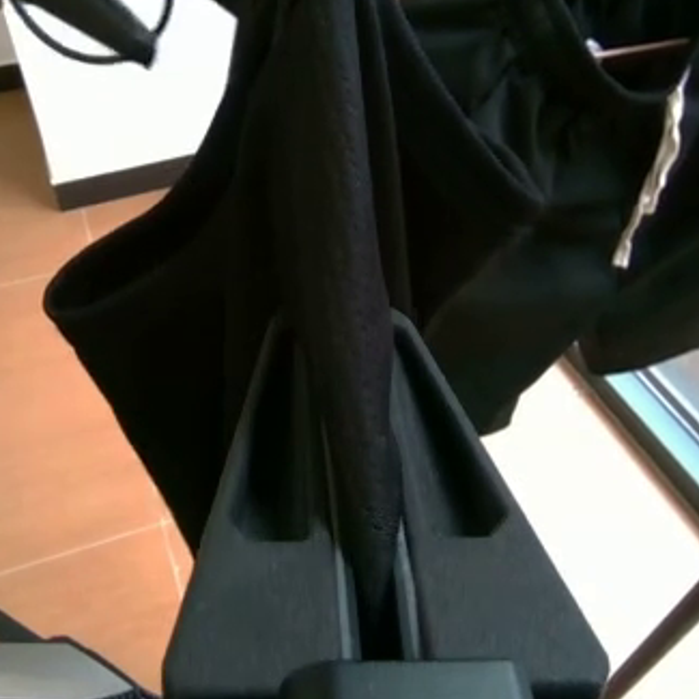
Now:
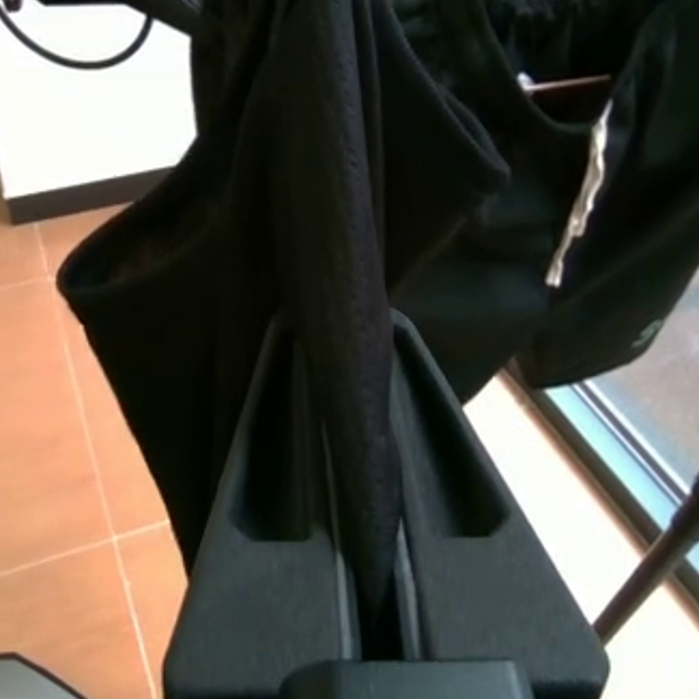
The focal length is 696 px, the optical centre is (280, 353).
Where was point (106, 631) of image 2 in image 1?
[156, 615]
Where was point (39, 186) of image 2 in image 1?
[85, 171]
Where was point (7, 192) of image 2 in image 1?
[54, 178]
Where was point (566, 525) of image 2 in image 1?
[626, 515]
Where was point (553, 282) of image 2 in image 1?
[621, 263]
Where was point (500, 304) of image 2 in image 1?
[562, 287]
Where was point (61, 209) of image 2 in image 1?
[107, 194]
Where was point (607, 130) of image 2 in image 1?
[684, 98]
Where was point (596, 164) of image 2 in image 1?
[672, 136]
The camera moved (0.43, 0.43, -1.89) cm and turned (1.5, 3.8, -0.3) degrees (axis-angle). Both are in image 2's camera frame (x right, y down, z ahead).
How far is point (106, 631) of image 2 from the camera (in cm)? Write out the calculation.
In image 1: (156, 615)
Lens distortion: small
Without the rotation = (156, 615) rotated by (-1.5, -3.8, 0.3) degrees = (105, 639)
Disparity in y = 639 - 631 = 8 px, too small to triangulate
Estimated depth ≈ 113.7 cm
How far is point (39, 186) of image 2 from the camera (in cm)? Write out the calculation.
In image 1: (85, 171)
Lens distortion: small
Without the rotation = (85, 171) rotated by (-1.5, -3.8, 0.3) degrees = (37, 186)
Disparity in x = 37 - 39 = -2 px, too small to triangulate
Estimated depth ≈ 191.9 cm
